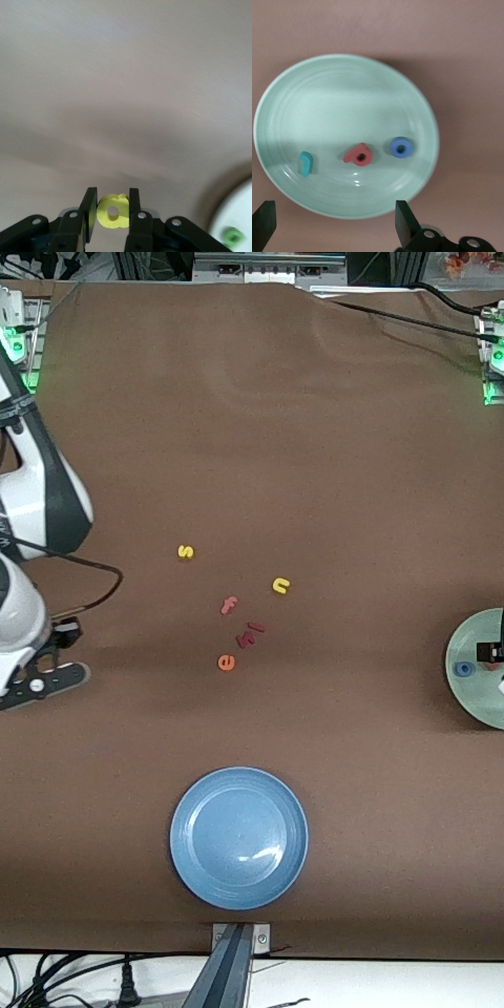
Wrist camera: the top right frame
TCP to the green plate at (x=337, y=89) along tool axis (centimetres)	5.6
